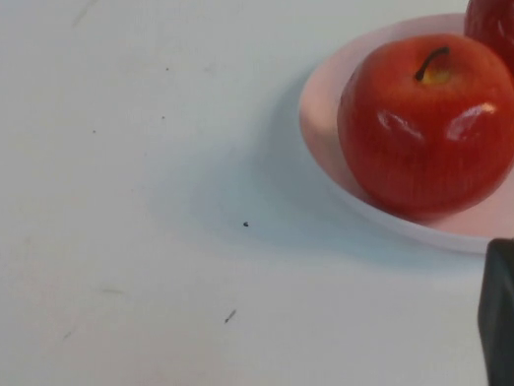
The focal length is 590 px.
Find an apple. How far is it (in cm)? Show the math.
Location: (430, 110)
Endpoints: (408, 38), (453, 211)
Size in the image = √((453 − 408)² + (211 − 38)²) = 179 px
Physical size ≈ 7.6 cm
Distance from the camera = focal length × physical size ÷ size in the image = 590 × 7.6 ÷ 179 = 25.1 cm
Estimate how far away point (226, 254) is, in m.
0.28
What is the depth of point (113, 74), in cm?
41.4
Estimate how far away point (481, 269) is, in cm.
26.1
